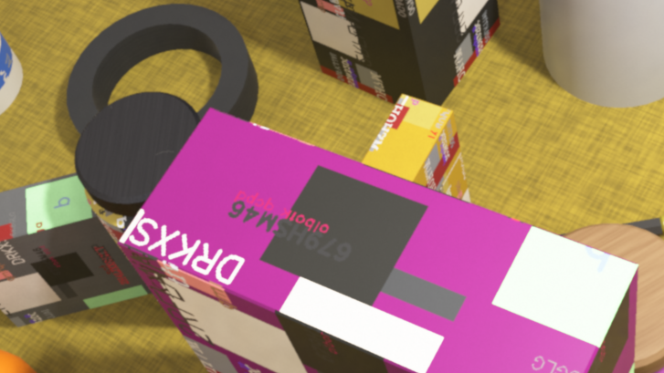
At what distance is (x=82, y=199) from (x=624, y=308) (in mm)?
293

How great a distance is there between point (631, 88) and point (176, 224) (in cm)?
31.1

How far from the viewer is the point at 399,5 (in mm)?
570

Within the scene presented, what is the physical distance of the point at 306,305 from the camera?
0.363 meters

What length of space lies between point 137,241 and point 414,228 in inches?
3.56

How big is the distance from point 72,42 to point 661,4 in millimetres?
356

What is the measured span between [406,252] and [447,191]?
20.3 cm

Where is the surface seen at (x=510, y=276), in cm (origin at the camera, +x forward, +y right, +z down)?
(35.4, 5.3, 2.7)

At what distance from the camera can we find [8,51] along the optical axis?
0.708 metres

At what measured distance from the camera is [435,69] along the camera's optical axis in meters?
0.624

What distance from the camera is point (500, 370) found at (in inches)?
13.37

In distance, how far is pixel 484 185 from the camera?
2.032 ft

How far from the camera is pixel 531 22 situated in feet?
2.196

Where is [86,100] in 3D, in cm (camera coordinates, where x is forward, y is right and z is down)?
(67.1, -13.8, -4.8)

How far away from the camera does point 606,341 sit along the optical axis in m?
0.346

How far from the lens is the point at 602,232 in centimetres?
47.8

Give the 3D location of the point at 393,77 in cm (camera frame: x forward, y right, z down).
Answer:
(63.2, 3.2, -5.8)
